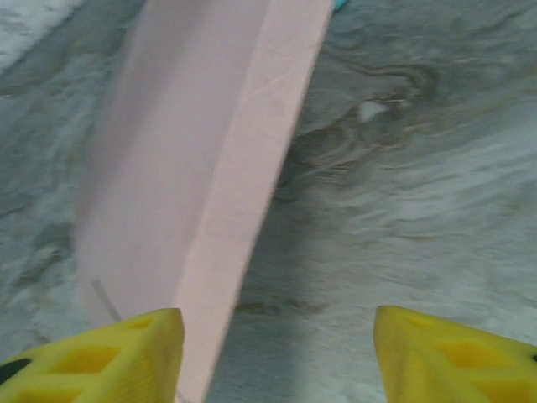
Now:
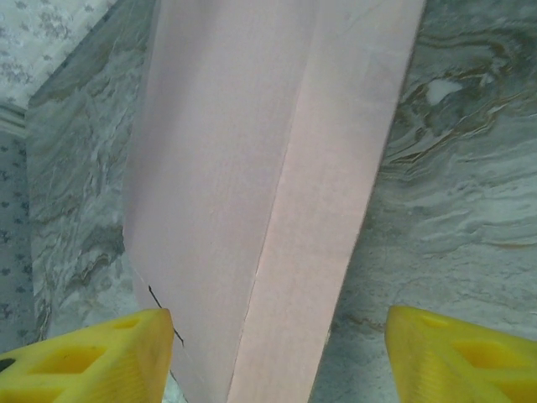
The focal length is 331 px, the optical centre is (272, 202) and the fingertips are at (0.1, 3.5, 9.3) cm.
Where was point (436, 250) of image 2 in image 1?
[362, 242]
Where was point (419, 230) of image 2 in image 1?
[349, 226]
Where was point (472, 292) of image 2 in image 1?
[389, 276]
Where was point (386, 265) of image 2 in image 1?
[322, 256]
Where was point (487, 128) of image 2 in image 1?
[405, 143]
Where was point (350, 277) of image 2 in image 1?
[291, 267]
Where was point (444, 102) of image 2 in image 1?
[372, 120]
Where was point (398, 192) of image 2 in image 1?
[333, 194]
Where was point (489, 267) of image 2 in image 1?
[402, 255]
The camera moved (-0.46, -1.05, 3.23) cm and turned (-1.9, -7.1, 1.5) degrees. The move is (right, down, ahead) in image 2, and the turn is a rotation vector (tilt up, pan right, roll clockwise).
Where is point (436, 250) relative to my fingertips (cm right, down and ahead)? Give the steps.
Same point in image 1: (362, 242)
Lens distortion: small
Corrected for the turn = (362, 242) rotated by (1.9, 7.1, -1.5) degrees = (408, 229)
Disparity in x = 408 - 436 = -28 px
Pixels from centre = 408 - 272 = 136 px
Depth = (focal length · move right - pixels from centre · move ahead) / disparity = (331 · (-0.46) - 136 · 3.23) / (-28) = (-152.26 - 439.28) / (-28) = -591.54 / (-28) = 21.1 cm
Right of the camera ≈ 10.6 cm
Down from the camera ≈ 3.1 cm
Offset = (right, down, depth) - fingertips = (10.6, 3.1, 21.1) - (0.1, 3.5, 9.3) = (10.5, -0.4, 11.8) cm
Would closing now pinch that exact spot? no
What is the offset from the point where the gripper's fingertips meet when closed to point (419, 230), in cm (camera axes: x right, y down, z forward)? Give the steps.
Same point in image 1: (349, 226)
Lens distortion: small
Corrected for the turn = (349, 226) rotated by (1.9, 7.1, -1.5) degrees = (394, 213)
Disparity in x = 394 - 419 = -25 px
Pixels from centre = 394 - 272 = 122 px
Depth = (focal length · move right - pixels from centre · move ahead) / disparity = (331 · (-0.46) - 122 · 3.23) / (-25) = (-152.26 - 394.06) / (-25) = -546.32 / (-25) = 21.9 cm
Right of the camera = (x - centre x) · depth / focal length = (419 - 272) · 21.9 / 331 = 9.7 cm
Down from the camera = (y - centre y) · depth / focal length = (230 - 202) · 21.9 / 331 = 1.9 cm
Offset = (right, down, depth) - fingertips = (9.7, 1.9, 21.9) - (0.1, 3.5, 9.3) = (9.6, -1.6, 12.6) cm
Would closing now pinch that exact spot? no
